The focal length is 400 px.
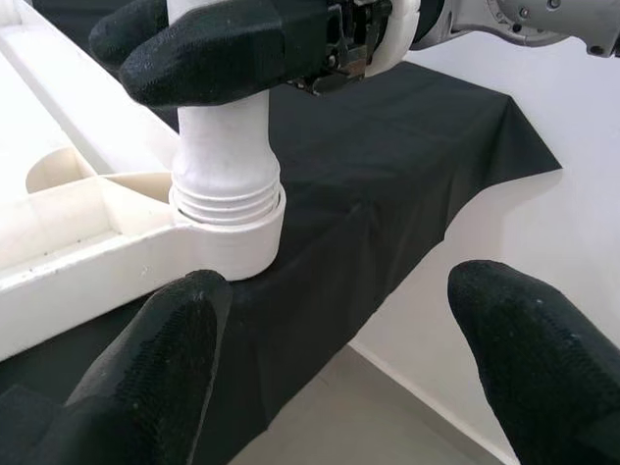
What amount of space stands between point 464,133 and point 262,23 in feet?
1.127

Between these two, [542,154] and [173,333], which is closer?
[173,333]

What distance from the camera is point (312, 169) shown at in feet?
1.011

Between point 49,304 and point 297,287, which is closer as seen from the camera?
point 49,304

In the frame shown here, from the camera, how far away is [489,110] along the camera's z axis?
45.3 cm

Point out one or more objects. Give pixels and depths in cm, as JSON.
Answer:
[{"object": "threaded collar", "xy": [228, 197], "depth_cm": 18.9}]

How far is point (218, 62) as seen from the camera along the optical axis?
0.358ft

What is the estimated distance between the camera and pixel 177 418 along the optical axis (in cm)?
6.9

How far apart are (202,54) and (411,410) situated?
89.4cm

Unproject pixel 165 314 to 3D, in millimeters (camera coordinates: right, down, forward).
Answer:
(-27, 16, 76)

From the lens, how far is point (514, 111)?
0.477 meters

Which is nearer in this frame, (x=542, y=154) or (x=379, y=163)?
(x=379, y=163)

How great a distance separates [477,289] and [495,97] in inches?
18.31

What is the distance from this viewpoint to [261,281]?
0.213 m

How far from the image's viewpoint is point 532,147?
486mm

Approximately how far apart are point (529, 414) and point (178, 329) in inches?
2.58

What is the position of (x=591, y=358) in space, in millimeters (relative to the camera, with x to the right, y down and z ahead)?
(44, 20, 62)

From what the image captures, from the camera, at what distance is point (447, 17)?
7.29 inches
